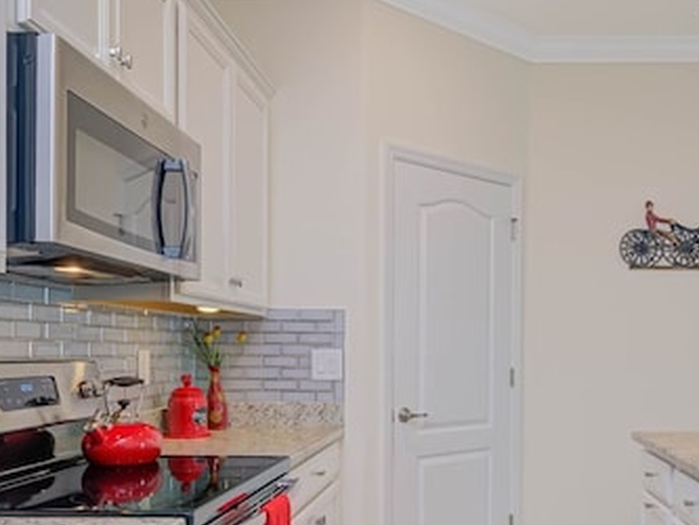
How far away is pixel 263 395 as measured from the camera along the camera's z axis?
3207 mm

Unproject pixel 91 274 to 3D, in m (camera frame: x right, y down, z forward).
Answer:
(-0.67, 0.04, 2.13)

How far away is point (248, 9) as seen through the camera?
3408 millimetres

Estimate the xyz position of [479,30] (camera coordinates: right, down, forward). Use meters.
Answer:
(0.63, -1.10, 3.68)

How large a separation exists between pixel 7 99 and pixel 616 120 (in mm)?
3070

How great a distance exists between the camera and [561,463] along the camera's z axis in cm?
369

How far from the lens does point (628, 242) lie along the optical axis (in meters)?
3.76

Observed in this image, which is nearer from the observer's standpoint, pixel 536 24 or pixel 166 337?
pixel 166 337

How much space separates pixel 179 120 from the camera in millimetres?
2351

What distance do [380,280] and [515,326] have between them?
2.84 ft

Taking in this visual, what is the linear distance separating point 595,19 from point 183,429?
2.62m

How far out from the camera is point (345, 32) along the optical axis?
131 inches

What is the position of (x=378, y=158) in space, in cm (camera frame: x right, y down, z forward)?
(13, -43, 328)

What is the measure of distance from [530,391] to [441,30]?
178 centimetres

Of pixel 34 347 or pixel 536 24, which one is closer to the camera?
pixel 34 347

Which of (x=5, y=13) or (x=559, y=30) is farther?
(x=559, y=30)

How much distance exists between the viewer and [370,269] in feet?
10.5

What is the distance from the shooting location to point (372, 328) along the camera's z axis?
3203 mm

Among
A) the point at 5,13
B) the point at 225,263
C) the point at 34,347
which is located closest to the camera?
the point at 5,13

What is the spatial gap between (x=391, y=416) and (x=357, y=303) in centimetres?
50

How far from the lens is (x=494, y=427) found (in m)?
3.57

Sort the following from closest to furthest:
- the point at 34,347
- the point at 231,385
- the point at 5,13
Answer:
the point at 5,13, the point at 34,347, the point at 231,385

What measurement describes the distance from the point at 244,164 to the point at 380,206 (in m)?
0.62
